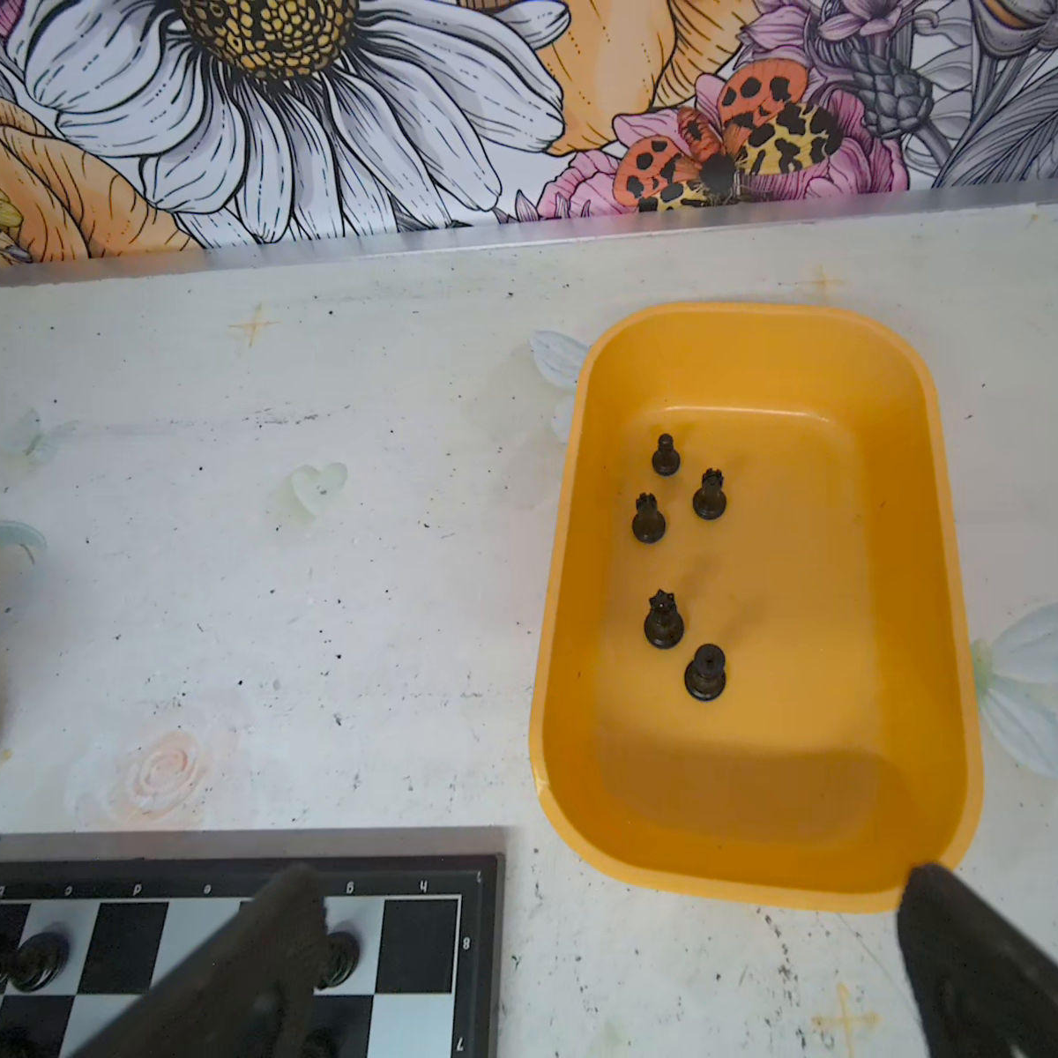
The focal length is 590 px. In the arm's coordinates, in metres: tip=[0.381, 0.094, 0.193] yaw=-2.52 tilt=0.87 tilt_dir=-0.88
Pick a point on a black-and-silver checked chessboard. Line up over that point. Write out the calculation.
Black-and-silver checked chessboard: pixel (137, 912)
Spot straight below the gripper: (635, 860)
Gap right in the picture ~ -0.217 m
Gap up in the picture ~ -0.019 m
Picture right, in the arm's axes = (cos(yaw), sin(yaw)) = (cos(-2.52), sin(-2.52)) = (-0.813, -0.582)
Picture up, in the arm's axes = (-sin(yaw), cos(yaw)) = (0.582, -0.813)
Move = gap right * picture right + gap up * picture up = -0.217 * (-0.813, -0.582) + (-0.019) * (0.582, -0.813) = (0.165, 0.142) m
Target = tip + move = (0.381, 0.094) + (0.165, 0.142) = (0.546, 0.236) m
Distance to move = sqrt(0.165**2 + 0.142**2) = 0.218 m
Lined up to begin with (within 0.02 m)? 0.218 >= 0.02, so no
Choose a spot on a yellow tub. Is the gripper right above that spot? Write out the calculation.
Yellow tub: pixel (784, 795)
Spot straight below the gripper: (635, 860)
Gap right in the picture ~ 0.065 m
Gap up in the picture ~ 0.022 m
Picture right, in the arm's axes = (cos(yaw), sin(yaw)) = (cos(-2.52), sin(-2.52)) = (-0.813, -0.582)
Picture up, in the arm's axes = (-sin(yaw), cos(yaw)) = (0.582, -0.813)
Move = gap right * picture right + gap up * picture up = 0.065 * (-0.813, -0.582) + 0.022 * (0.582, -0.813) = (-0.040, -0.056) m
Target = tip + move = (0.381, 0.094) + (-0.040, -0.056) = (0.341, 0.038) m
Distance to move = sqrt((-0.040)**2 + (-0.056)**2) = 0.069 m
Lined up (within 0.02 m)? 0.069 >= 0.02, so no
